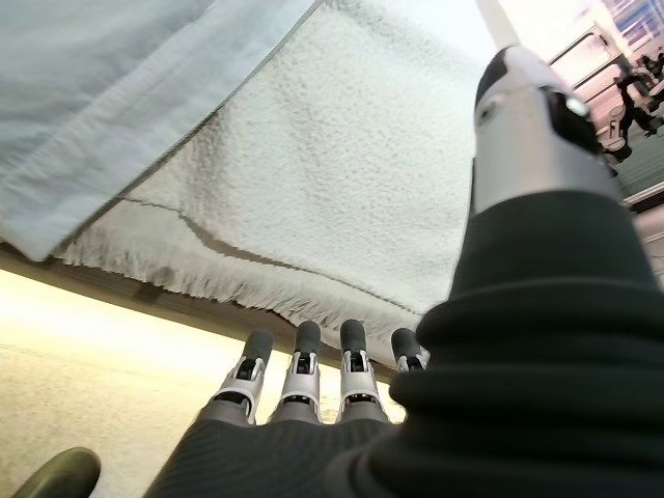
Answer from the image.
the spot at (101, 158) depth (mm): 249
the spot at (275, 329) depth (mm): 372
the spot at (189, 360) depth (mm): 462
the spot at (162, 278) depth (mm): 296
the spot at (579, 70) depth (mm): 3137
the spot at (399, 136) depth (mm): 356
